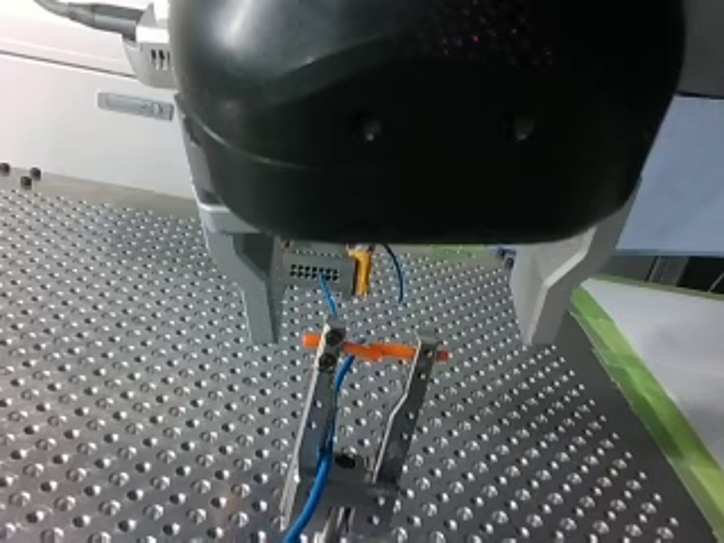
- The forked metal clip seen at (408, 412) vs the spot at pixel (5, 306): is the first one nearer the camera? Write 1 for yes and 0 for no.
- 1
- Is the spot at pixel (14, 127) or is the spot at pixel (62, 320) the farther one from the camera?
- Out of the spot at pixel (14, 127) and the spot at pixel (62, 320), the one further from the camera is the spot at pixel (14, 127).
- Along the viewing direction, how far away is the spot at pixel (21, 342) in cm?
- The camera sees the spot at pixel (21, 342) at a depth of 42.5 centimetres.
